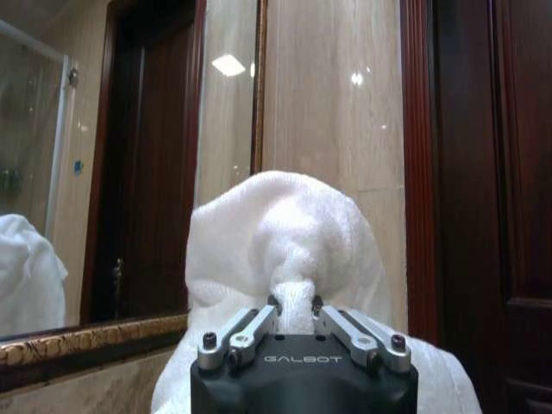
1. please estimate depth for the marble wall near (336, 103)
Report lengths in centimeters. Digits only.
80.9
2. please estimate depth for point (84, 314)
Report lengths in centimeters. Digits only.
131.2
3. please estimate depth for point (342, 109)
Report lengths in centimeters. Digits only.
79.7
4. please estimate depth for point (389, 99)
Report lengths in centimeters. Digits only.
73.1
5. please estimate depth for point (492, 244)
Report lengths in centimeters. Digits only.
65.1
